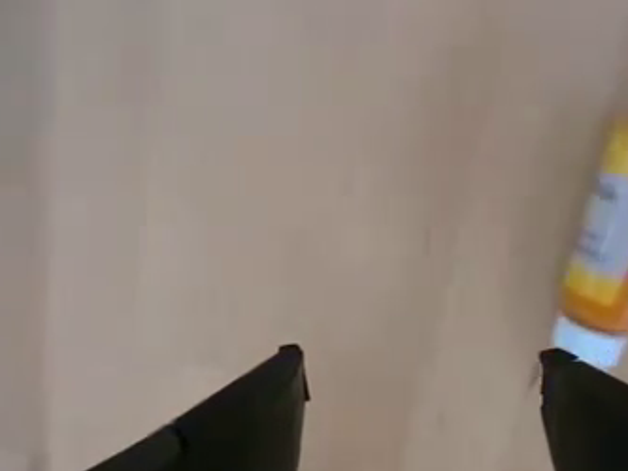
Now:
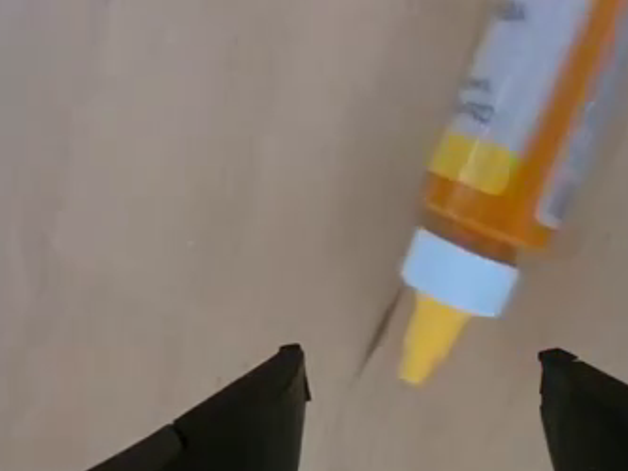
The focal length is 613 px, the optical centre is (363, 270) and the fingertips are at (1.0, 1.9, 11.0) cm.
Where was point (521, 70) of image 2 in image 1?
[617, 230]
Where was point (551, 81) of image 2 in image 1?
out of view
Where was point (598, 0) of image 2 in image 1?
out of view
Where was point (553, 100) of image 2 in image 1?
out of view
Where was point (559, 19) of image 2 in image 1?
out of view
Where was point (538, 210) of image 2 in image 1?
out of view
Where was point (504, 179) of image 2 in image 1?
[613, 296]
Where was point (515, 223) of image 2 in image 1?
[622, 318]
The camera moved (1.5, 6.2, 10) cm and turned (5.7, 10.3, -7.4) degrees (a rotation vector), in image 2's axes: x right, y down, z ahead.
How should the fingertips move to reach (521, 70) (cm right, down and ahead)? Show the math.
Match in image 1: (617, 230)
Lens distortion: small
Without the rotation = (617, 230) rotated by (-5.7, -10.3, 7.4) degrees = (495, 316)
Parallax in y = 316 - 70 = 246 px
Pixels from centre = 316 - 270 = 46 px
Depth = (focal length * move down - pixels from centre * move ahead) / parallax = (613 * 6.2 - 46 * 10) / 246 = (3800.6 - 460) / 246 = 3340.6 / 246 = 13.6 cm
Right of the camera = (x - centre x) * depth / focal length = (521 - 363) * 13.6 / 613 = 3.5 cm
Down from the camera = (y - centre y) * depth / focal length = (70 - 270) * 13.6 / 613 = -4.4 cm
From the fingertips = (right, down, depth) - fingertips = (3.5, -4.4, 13.6) - (1.0, 1.9, 11.0) = (2.5, -6.3, 2.6) cm
Between the fingers? no
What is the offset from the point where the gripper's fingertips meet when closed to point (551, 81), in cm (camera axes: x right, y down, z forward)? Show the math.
Match in image 1: out of view, so can't triangulate
Depth by eye: about 13.4 cm
Right of the camera = (x - centre x) * depth / focal length = (551 - 363) * 13.4 / 613 = 4.1 cm
Down from the camera = (y - centre y) * depth / focal length = (81 - 270) * 13.4 / 613 = -4.1 cm
From the fingertips = (right, down, depth) - fingertips = (4.1, -4.1, 13.4) - (1.0, 1.9, 11.0) = (3.1, -6.0, 2.4) cm
Between the fingers? no
